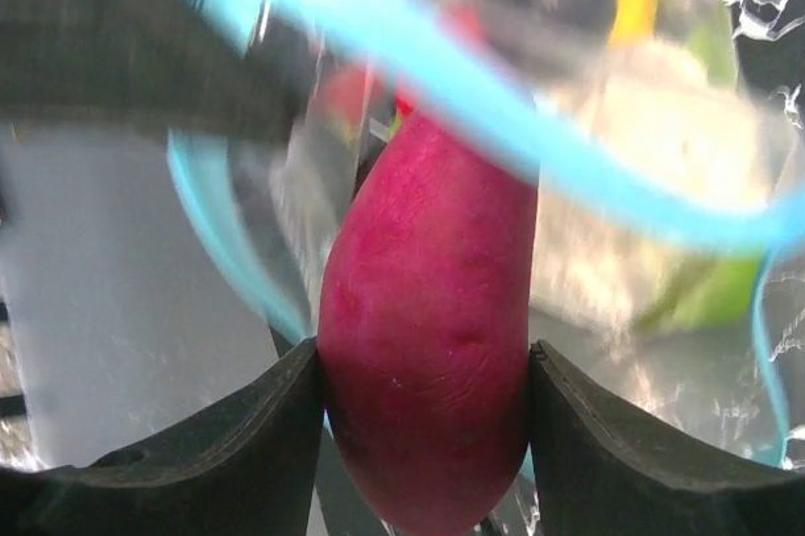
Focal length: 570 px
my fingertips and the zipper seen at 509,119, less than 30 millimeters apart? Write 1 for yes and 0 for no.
0
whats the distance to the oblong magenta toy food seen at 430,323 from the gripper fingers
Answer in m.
Looks like 0.036 meters.
